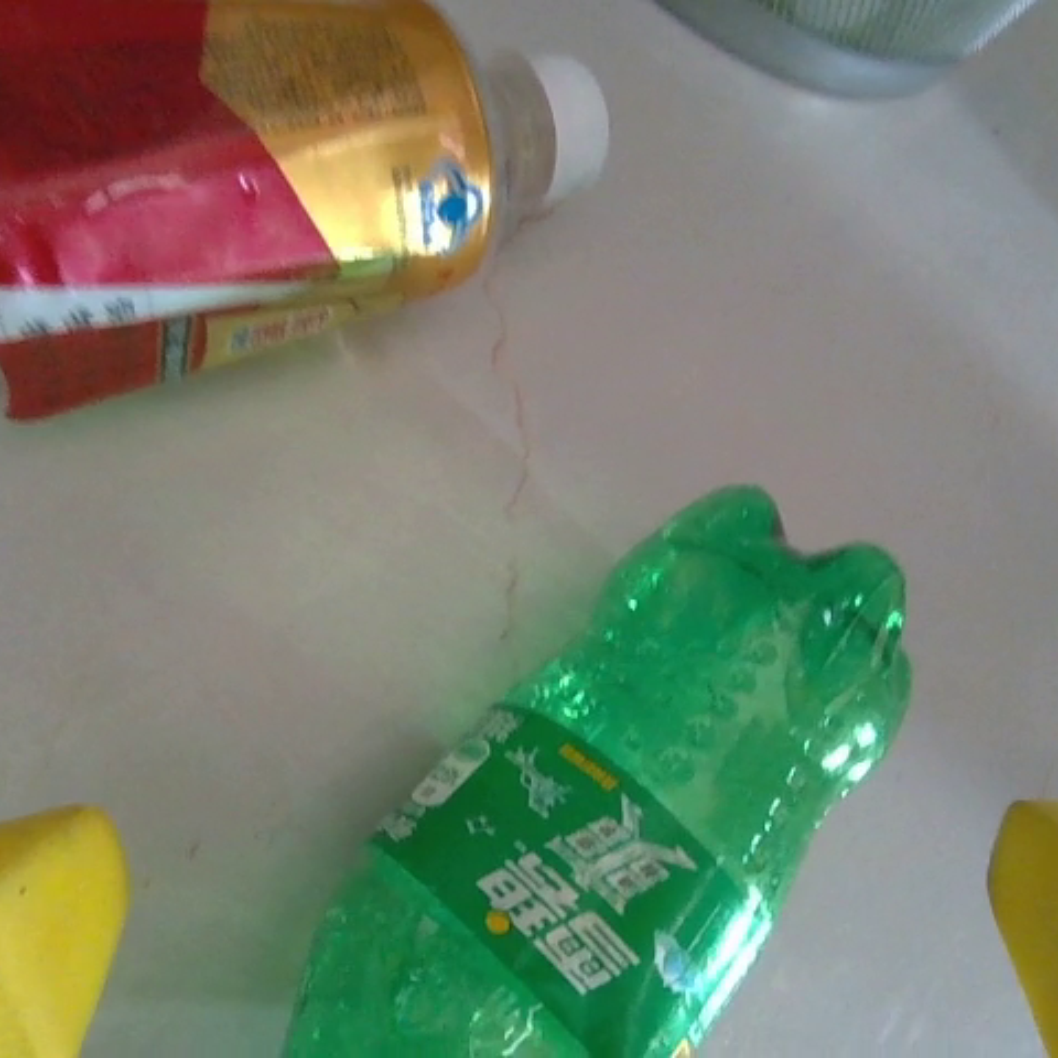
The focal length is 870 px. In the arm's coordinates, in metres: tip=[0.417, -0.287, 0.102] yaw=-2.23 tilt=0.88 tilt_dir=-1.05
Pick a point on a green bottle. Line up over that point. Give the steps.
Green bottle: pixel (651, 838)
Going straight down, the gripper lands at: (460, 848)
Gap right in the image ≈ 0.026 m
Gap up in the image ≈ 0.001 m
Image right, in the arm's axes = (cos(yaw), sin(yaw)) = (cos(-2.23), sin(-2.23)) = (-0.612, -0.790)
Image up, in the arm's axes = (-sin(yaw), cos(yaw)) = (0.790, -0.612)
Move = gap right × image right + gap up × image up = 0.026 × (-0.612, -0.790) + 0.001 × (0.790, -0.612) = (-0.015, -0.021) m
Goal = tip + move = (0.417, -0.287) + (-0.015, -0.021) = (0.402, -0.308) m
Length of the move = √((-0.015)² + (-0.021)²) = 0.026 m
Lined up before moving (within 0.02 m)? 0.026 ≥ 0.02, so no
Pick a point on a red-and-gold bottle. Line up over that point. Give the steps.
Red-and-gold bottle: pixel (190, 199)
Going straight down, the gripper lands at: (460, 848)
Gap right in the image ≈ -0.047 m
Gap up in the image ≈ 0.090 m
Image right, in the arm's axes = (cos(yaw), sin(yaw)) = (cos(-2.23), sin(-2.23)) = (-0.612, -0.790)
Image up, in the arm's axes = (-sin(yaw), cos(yaw)) = (0.790, -0.612)
Move = gap right × image right + gap up × image up = -0.047 × (-0.612, -0.790) + 0.090 × (0.790, -0.612) = (0.100, -0.018) m
Goal = tip + move = (0.417, -0.287) + (0.100, -0.018) = (0.517, -0.305) m
Length of the move = √(0.100² + (-0.018)²) = 0.102 m
Lined up before moving (within 0.02 m)? 0.102 ≥ 0.02, so no
